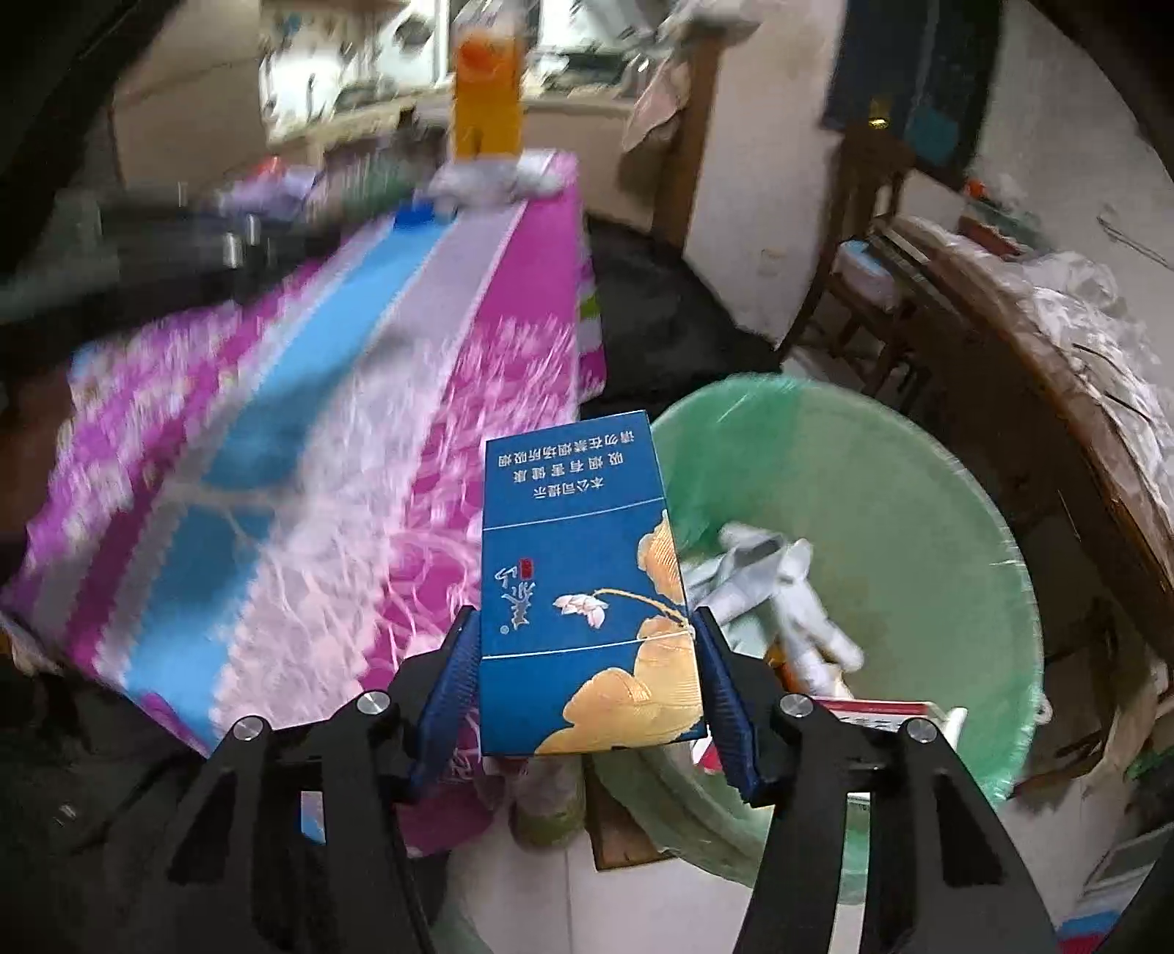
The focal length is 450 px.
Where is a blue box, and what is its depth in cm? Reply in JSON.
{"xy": [588, 664], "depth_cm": 10.6}
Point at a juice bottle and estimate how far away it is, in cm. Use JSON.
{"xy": [499, 120], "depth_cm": 41.0}
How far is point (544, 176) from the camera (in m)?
0.38
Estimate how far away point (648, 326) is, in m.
1.20
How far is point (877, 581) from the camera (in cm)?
26.3
